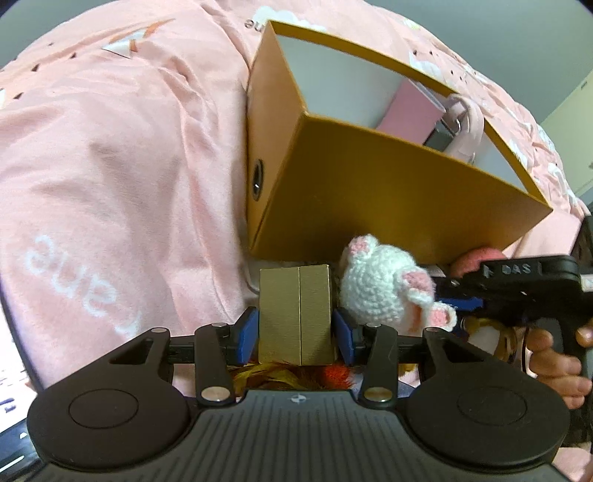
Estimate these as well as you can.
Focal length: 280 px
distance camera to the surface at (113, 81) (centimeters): 16.2
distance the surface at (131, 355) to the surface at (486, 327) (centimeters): 26.1
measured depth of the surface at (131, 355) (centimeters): 7.4
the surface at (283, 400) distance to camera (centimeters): 5.9
